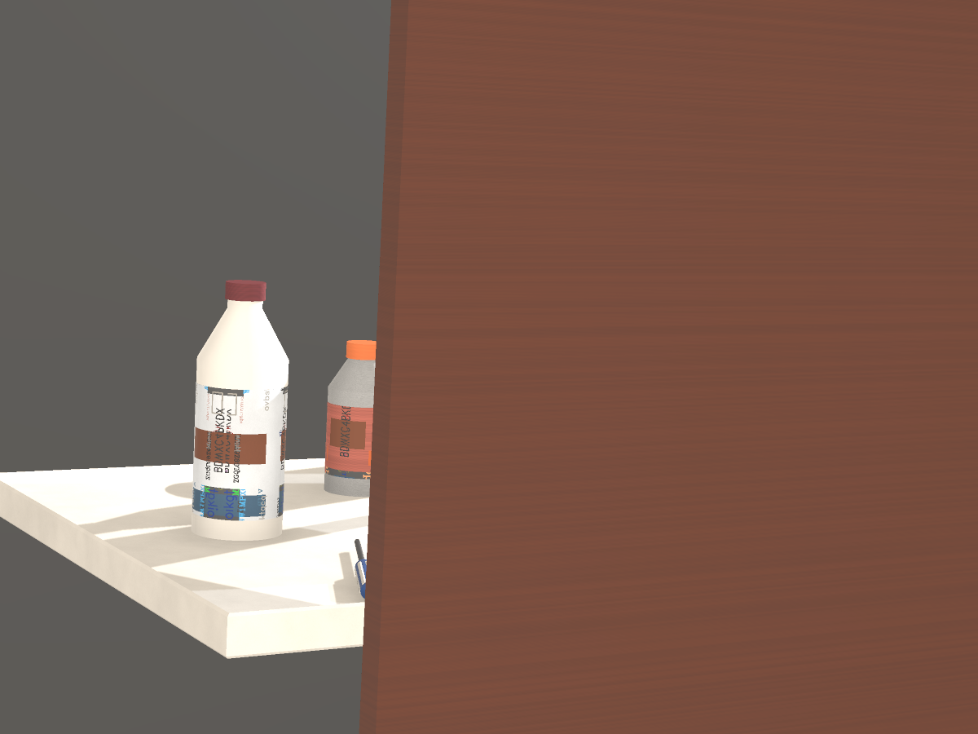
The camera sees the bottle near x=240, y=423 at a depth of 1.64 m.
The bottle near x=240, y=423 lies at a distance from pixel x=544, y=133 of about 0.49 m.
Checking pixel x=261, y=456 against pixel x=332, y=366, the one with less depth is pixel x=261, y=456.
